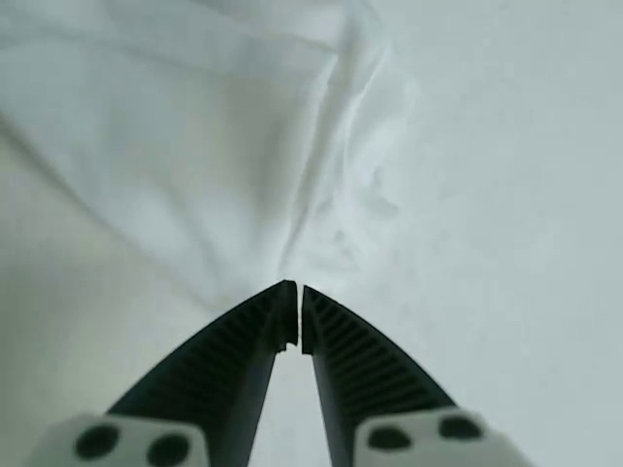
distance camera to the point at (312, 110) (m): 0.179
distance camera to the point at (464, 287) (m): 0.201
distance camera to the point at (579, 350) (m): 0.216
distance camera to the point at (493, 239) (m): 0.199
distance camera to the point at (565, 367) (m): 0.216
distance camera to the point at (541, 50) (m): 0.186
